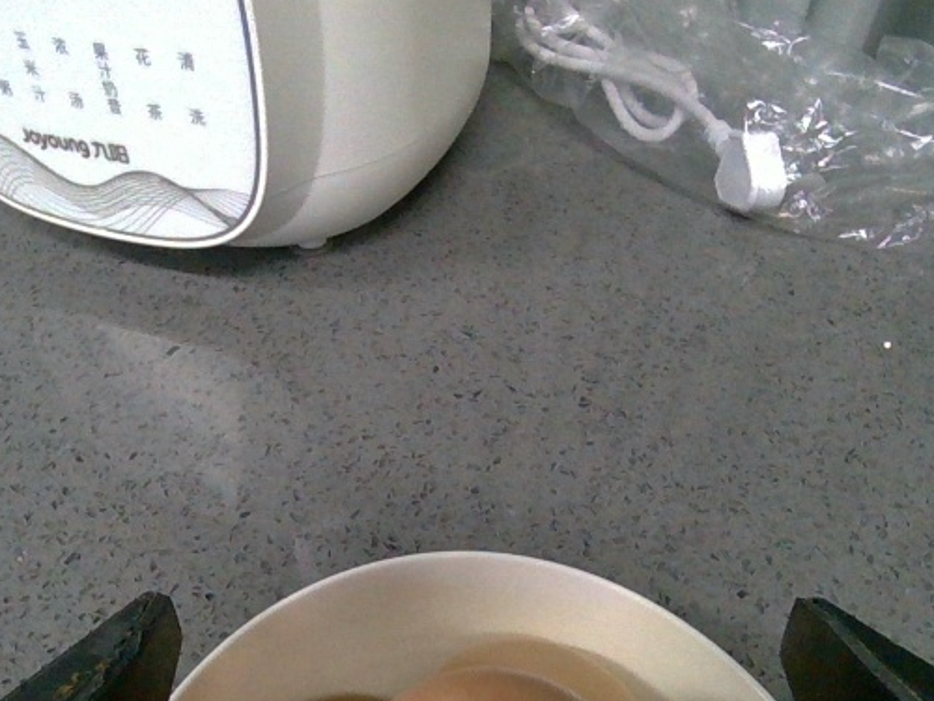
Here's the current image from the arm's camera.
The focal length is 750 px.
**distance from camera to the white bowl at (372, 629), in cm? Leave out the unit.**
14.3

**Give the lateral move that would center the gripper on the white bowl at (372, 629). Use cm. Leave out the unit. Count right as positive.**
-1.5

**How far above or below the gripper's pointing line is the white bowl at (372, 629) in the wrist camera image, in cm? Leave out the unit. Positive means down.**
3.2

